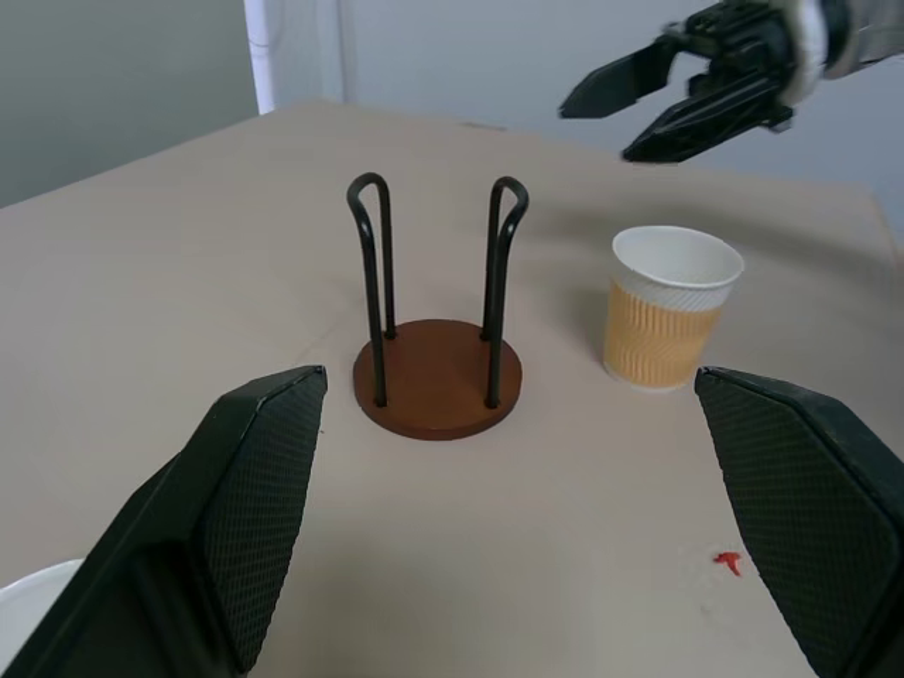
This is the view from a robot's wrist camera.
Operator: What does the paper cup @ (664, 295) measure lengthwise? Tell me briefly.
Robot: The longest measurement of the paper cup @ (664, 295) is around 0.100 m.
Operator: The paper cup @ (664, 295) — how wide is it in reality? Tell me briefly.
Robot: The real width of the paper cup @ (664, 295) is roughly 0.059 m.
